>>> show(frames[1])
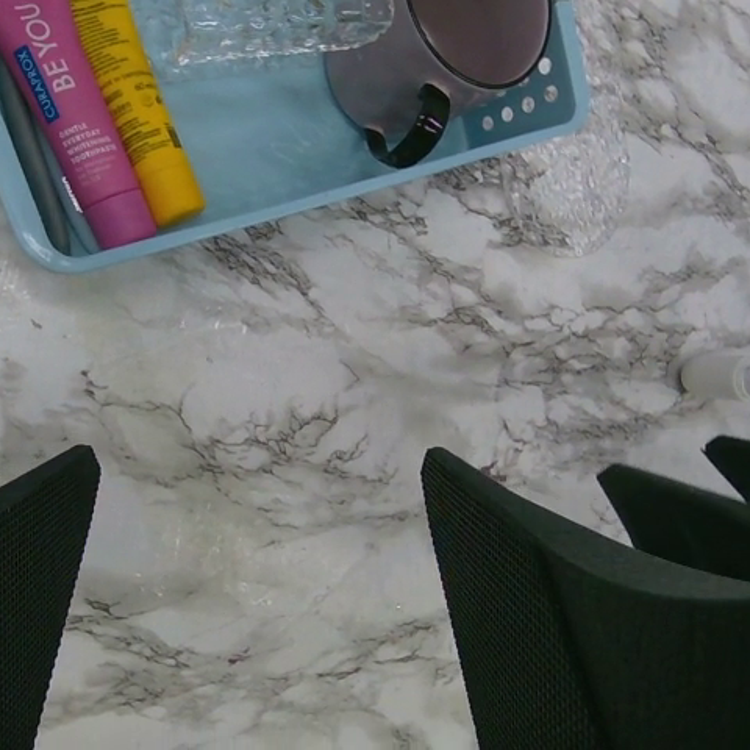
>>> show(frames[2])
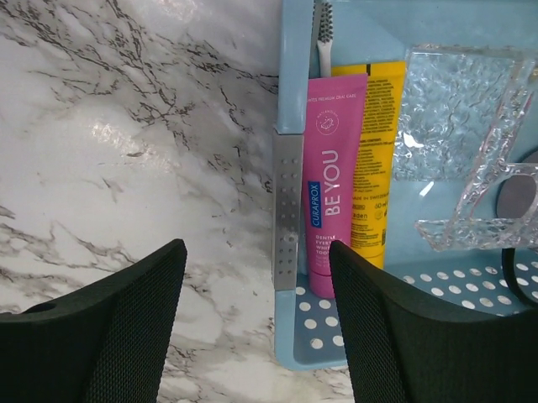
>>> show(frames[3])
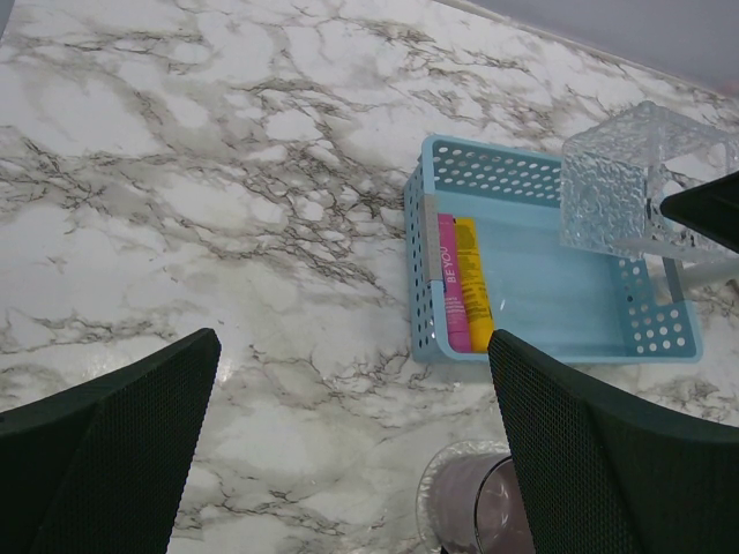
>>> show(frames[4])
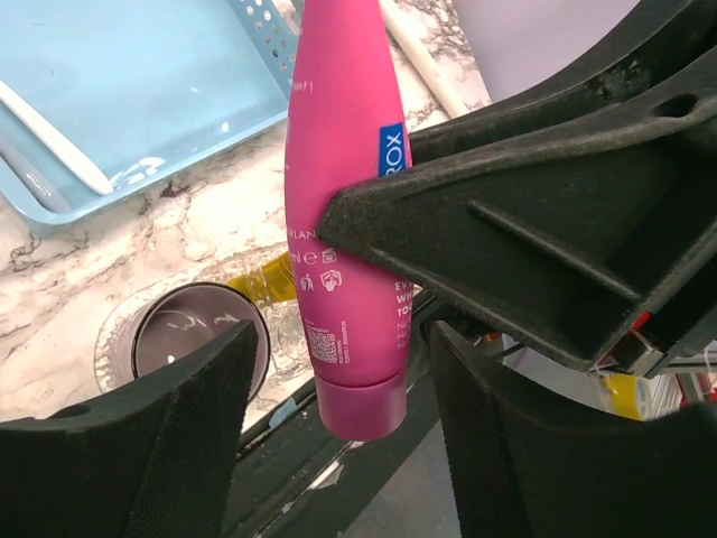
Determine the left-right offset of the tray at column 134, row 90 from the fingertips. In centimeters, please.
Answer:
I'd say 18.0 centimetres left.
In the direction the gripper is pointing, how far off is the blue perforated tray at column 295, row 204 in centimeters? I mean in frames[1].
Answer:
14.5 centimetres forward.
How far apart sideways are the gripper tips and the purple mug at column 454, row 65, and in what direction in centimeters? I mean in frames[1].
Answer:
About 8.4 centimetres right, I think.
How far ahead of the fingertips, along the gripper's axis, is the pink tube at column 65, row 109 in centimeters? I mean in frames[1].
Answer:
I'd say 18.1 centimetres.
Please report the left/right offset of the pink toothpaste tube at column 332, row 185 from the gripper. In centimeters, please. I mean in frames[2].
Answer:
For the pink toothpaste tube at column 332, row 185: 4.3 centimetres right.
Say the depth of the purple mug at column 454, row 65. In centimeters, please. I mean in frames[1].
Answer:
Approximately 28.0 centimetres.
